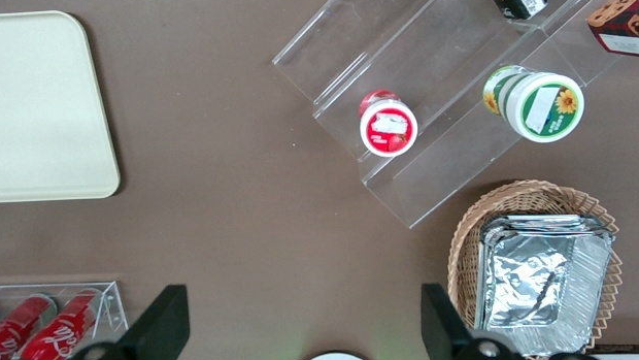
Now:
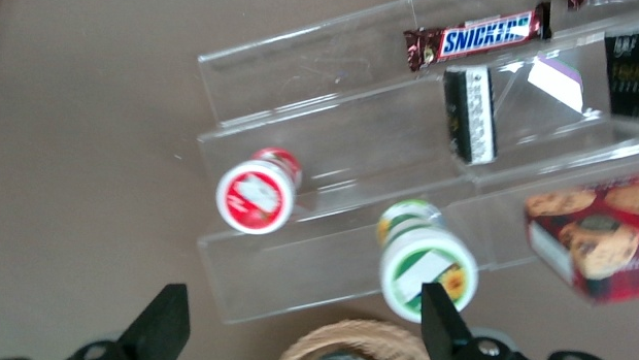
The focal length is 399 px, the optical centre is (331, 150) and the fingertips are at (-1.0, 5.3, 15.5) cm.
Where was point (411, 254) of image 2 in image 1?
[526, 99]
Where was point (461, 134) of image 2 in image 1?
[510, 0]
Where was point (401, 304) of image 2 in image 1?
[538, 136]
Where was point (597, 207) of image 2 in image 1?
out of view
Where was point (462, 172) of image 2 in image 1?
[525, 28]
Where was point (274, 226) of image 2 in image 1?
[412, 140]
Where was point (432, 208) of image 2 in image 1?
[518, 66]
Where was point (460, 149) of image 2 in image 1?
[513, 12]
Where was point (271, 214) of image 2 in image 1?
[405, 133]
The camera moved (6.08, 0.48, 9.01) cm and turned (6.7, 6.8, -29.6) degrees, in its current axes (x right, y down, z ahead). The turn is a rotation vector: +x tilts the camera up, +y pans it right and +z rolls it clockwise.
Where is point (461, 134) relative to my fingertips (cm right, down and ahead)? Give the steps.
Same point in image 1: (510, 0)
Lens distortion: small, but there's too little parallax to triangulate reliably
Depth ≈ 31.9 cm
Right of the camera = (x - centre x) * depth / focal length = (461 - 331) * 31.9 / 399 = 10.4 cm
Down from the camera = (y - centre y) * depth / focal length = (134 - 150) * 31.9 / 399 = -1.3 cm
Offset = (right, down, depth) - fingertips = (10.4, -1.3, 31.9) - (-1.0, 5.3, 15.5) = (11.4, -6.6, 16.4) cm
Between the fingers? no
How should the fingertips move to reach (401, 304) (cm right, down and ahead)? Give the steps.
Same point in image 1: (538, 136)
Lens distortion: small
Without the rotation = (538, 136) rotated by (-6.7, -6.8, 29.6) degrees = (455, 269)
Shift in x = 455 - 401 = 54 px
Pixels from centre = 455 - 331 = 124 px
Depth = (focal length * move right - pixels from centre * move ahead) / shift = (399 * 6.08 - 124 * 9.01) / 54 = (2425.92 - 1117.24) / 54 = 1308.68 / 54 = 24.2 cm
Right of the camera = (x - centre x) * depth / focal length = (401 - 331) * 24.2 / 399 = 4.2 cm
Down from the camera = (y - centre y) * depth / focal length = (304 - 150) * 24.2 / 399 = 9.3 cm
Offset = (right, down, depth) - fingertips = (4.2, 9.3, 24.2) - (-1.0, 5.3, 15.5) = (5.2, 4.0, 8.7) cm
Between the fingers? no
